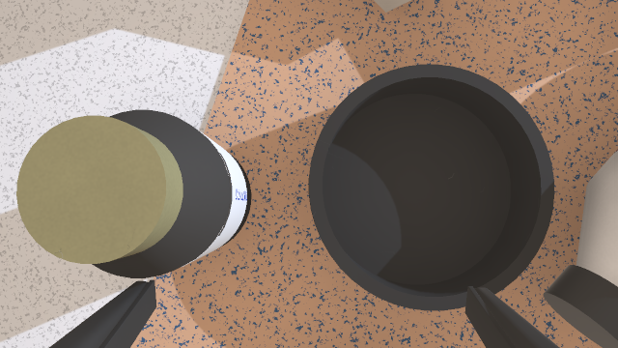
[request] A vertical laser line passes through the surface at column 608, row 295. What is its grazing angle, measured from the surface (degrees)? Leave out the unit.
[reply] 58
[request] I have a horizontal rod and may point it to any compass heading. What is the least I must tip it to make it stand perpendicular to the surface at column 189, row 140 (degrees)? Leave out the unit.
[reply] 27
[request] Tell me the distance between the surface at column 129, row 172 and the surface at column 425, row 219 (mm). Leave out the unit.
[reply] 121
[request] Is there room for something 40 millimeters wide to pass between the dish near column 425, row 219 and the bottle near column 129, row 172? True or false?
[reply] False
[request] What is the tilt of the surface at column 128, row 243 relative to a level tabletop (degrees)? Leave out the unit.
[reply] 0
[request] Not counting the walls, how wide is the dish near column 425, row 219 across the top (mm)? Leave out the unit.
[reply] 76
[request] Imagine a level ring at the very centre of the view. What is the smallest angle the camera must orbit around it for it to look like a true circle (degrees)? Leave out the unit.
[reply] 4
